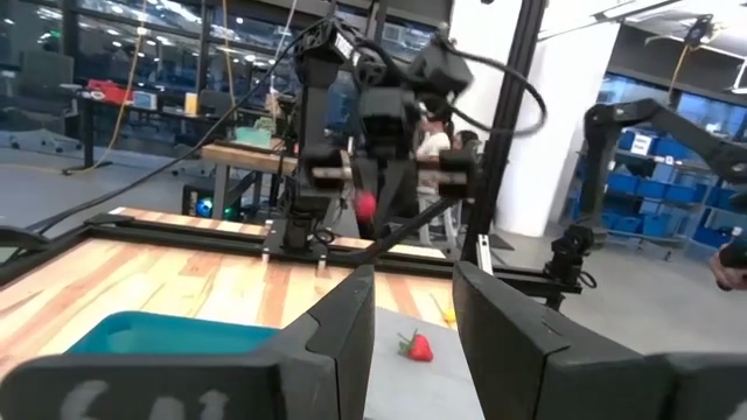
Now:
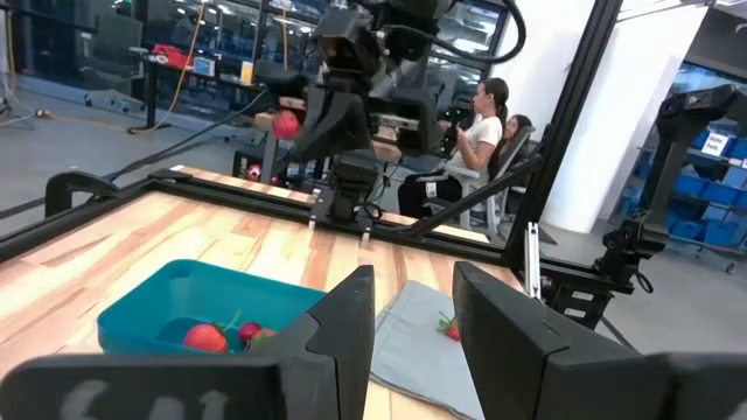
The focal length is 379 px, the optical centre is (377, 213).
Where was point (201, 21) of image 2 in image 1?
[139, 53]
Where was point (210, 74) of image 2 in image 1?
[152, 107]
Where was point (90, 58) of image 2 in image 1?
[15, 98]
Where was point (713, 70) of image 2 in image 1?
[632, 78]
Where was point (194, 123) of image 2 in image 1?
[137, 158]
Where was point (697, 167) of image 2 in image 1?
[629, 166]
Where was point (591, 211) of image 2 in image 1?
[542, 214]
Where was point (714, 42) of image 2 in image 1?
[630, 53]
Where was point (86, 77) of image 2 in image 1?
[11, 118]
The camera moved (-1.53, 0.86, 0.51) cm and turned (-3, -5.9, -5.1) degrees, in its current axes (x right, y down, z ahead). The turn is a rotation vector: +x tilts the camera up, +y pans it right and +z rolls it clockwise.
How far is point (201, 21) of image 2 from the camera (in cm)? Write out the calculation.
In image 1: (139, 53)
Lens distortion: small
Without the rotation = (139, 53) rotated by (3, 5.9, 5.1) degrees = (200, 20)
Disparity in x = 200 − 201 = -1 px, too small to triangulate
Depth by eye ≈ 377.5 cm
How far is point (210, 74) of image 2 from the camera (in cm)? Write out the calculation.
In image 1: (152, 107)
Lens distortion: small
Without the rotation = (152, 107) rotated by (3, 5.9, 5.1) degrees = (209, 74)
Disparity in x = 209 − 210 = -1 px, too small to triangulate
Depth by eye ≈ 362.0 cm
